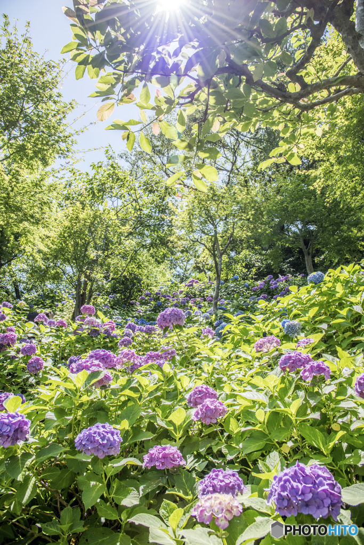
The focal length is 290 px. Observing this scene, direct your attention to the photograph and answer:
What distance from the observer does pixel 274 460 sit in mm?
1112

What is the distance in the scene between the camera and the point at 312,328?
7.97 feet

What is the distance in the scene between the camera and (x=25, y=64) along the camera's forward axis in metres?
11.5

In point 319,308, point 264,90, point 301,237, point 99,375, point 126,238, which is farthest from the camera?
point 301,237

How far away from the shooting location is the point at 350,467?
3.81 feet

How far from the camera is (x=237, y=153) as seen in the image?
16.9 m

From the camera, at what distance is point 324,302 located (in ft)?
8.53

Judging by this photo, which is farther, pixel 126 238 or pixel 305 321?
pixel 126 238

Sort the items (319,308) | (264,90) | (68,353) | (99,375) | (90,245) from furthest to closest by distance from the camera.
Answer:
(90,245)
(68,353)
(319,308)
(264,90)
(99,375)

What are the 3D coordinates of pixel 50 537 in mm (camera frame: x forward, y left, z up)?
(1147, 524, -1057)

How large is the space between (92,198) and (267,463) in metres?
9.46

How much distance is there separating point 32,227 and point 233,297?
714 centimetres

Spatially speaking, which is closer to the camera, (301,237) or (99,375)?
(99,375)

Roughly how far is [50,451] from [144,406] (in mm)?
607

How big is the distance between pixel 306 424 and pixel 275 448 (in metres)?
0.29

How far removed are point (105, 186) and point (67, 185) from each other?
257cm

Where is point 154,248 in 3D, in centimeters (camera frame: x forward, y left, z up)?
(1145, 110, 94)

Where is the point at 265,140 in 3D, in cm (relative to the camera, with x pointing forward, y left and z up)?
(1886, -547, 866)

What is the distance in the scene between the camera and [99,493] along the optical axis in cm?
108

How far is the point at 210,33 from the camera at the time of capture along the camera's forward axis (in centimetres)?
164

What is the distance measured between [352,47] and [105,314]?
714 cm

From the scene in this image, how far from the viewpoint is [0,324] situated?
13.3 feet

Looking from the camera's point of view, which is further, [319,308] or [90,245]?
[90,245]
